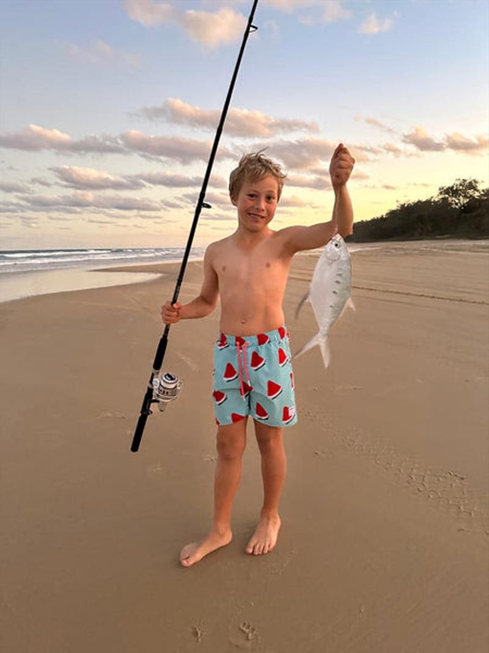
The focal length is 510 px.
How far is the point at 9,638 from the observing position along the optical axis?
6.56ft

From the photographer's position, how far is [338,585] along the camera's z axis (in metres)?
2.23

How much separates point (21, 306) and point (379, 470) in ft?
23.9

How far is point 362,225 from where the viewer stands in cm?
4762

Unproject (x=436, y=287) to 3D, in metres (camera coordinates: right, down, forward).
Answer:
(3.67, -0.73, 9.66)

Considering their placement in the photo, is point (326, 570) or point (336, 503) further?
point (336, 503)

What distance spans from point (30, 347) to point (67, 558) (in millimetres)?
3884

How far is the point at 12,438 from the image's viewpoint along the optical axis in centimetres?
354

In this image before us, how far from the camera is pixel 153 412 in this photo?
401 centimetres

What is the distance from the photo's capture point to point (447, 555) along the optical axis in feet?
7.85

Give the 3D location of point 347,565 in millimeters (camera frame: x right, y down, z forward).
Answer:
(477, 1108, 2346)

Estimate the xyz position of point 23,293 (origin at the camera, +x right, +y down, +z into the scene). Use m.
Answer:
(-4.73, -0.71, 10.82)

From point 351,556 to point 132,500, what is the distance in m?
1.24

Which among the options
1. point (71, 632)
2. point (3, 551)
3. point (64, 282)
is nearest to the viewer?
point (71, 632)

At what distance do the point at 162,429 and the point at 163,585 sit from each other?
1569 millimetres

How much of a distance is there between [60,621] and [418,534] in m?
1.70

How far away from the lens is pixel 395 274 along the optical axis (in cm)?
1212

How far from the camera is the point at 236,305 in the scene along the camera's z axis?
93.0 inches

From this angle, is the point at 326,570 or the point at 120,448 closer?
the point at 326,570

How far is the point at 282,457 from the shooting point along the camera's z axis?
8.22 feet

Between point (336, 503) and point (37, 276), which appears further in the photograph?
point (37, 276)

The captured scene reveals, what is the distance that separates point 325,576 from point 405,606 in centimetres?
35

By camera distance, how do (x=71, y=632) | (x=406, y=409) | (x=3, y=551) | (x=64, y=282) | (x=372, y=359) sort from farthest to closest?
1. (x=64, y=282)
2. (x=372, y=359)
3. (x=406, y=409)
4. (x=3, y=551)
5. (x=71, y=632)
